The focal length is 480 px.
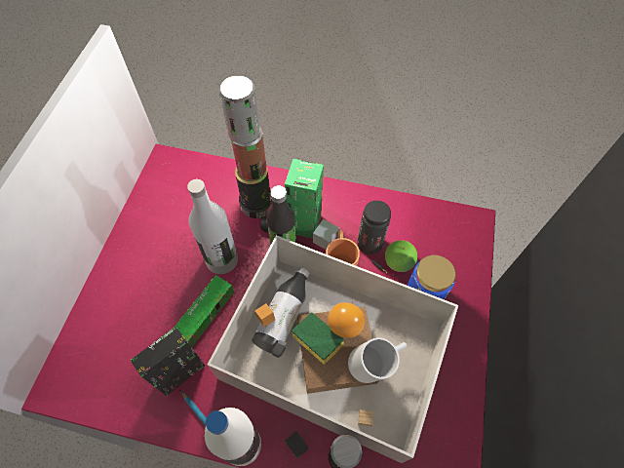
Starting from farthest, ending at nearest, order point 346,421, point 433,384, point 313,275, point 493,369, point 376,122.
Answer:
point 376,122 > point 493,369 > point 313,275 > point 346,421 > point 433,384

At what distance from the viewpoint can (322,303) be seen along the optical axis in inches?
42.45

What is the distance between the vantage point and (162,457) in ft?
5.190

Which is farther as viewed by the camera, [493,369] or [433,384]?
[493,369]

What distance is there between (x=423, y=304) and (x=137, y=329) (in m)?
0.618

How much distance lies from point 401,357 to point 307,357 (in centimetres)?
20.4

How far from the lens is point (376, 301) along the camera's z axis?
1081 millimetres

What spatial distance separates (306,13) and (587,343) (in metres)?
2.369

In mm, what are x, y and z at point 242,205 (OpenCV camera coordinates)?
(-169, -70, 1168)

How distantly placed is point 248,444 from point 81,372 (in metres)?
0.449

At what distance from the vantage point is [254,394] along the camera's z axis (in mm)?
960

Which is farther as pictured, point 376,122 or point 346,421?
point 376,122

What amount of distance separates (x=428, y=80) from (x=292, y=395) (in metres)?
1.941

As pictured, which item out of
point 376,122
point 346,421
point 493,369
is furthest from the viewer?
point 376,122

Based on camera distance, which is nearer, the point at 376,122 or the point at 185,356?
the point at 185,356

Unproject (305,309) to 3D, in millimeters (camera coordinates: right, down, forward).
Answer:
(-14, 168, 1071)

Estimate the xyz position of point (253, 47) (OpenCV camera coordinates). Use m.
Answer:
(-0.313, -0.992, 2.554)

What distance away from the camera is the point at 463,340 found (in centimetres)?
104.2

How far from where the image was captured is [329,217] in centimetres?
119.2

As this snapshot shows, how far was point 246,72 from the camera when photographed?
2.460 meters

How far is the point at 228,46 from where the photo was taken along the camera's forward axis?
255.6 cm

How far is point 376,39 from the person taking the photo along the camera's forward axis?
259.1cm

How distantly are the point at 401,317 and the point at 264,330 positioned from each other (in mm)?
310
